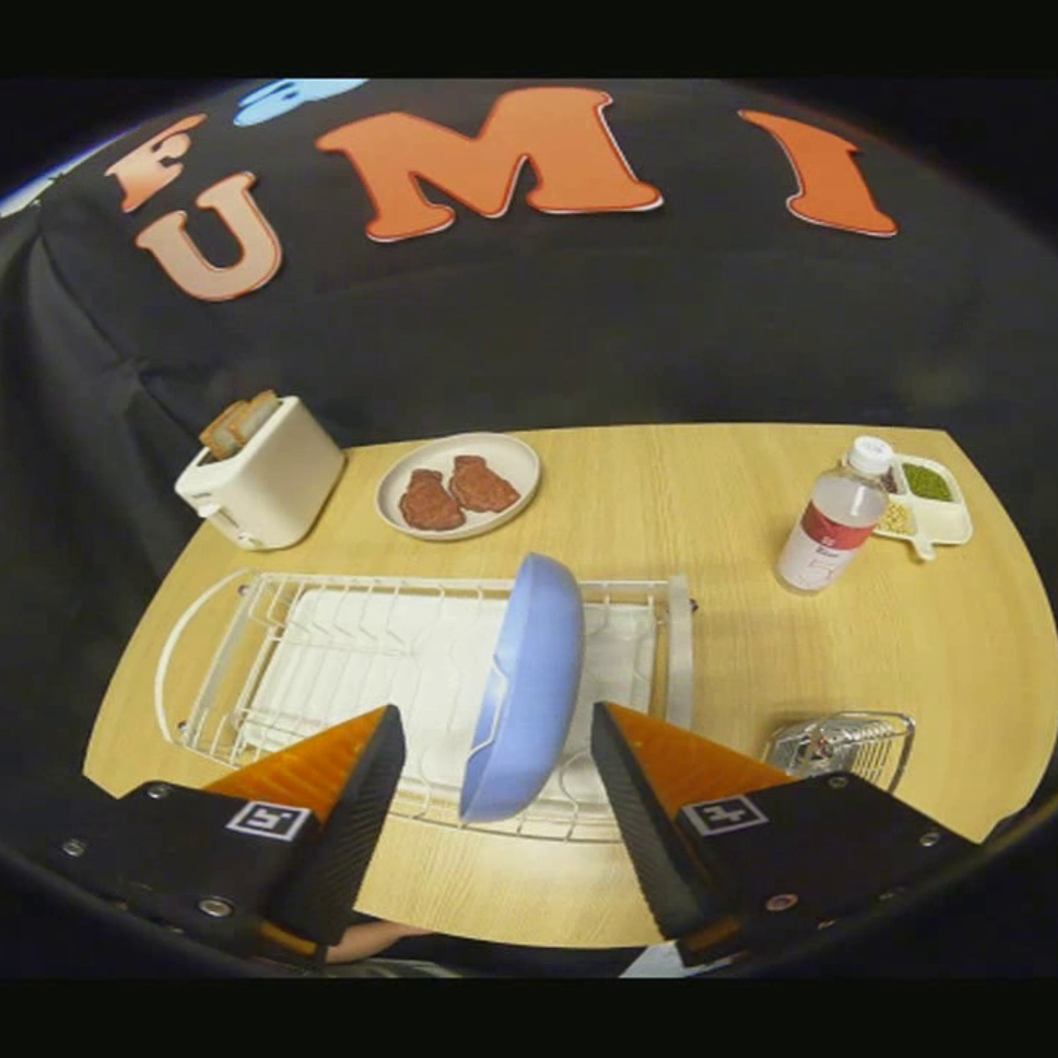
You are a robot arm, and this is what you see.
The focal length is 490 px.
[request] Which side of the frame should the arm head for if it wants to touch the white toaster at x=256, y=490: left or right?
[reply] Left.
[request] Pushing the white toaster at x=256, y=490 rightward: does that bring it nearer the image centre?
[reply] Yes.
